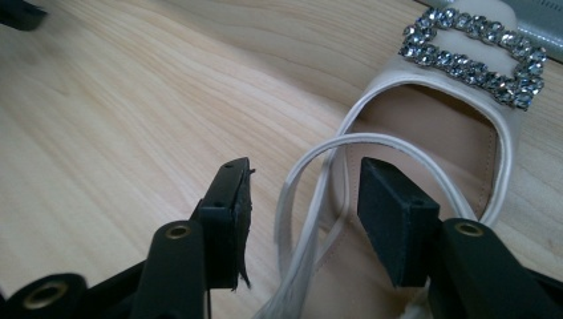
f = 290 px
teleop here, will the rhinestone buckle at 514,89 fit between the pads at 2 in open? yes
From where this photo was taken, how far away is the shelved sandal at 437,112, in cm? approx. 15.8 cm
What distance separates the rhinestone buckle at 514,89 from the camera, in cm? approx. 12.8 cm
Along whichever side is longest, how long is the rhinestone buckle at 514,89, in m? approx. 0.062 m
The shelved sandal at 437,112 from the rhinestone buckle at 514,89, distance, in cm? approx. 3.6 cm
